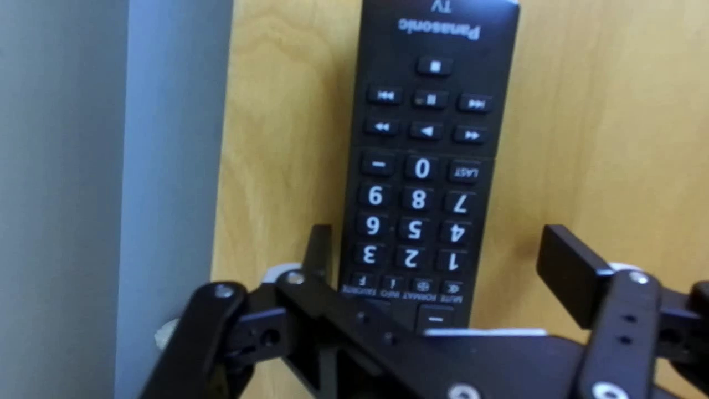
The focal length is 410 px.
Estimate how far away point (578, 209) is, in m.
0.165
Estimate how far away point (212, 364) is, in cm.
8.4
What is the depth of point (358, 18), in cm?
15.0
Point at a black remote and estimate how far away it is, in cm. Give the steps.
Location: (436, 43)
Endpoints: (350, 154), (492, 169)
Size in the image = sqrt((492 - 350)^2 + (169 - 154)^2) = 143 px
Physical size ≈ 4.8 cm
Depth = focal length * physical size / size in the image = 410 * 4.8 / 143 = 13.8 cm
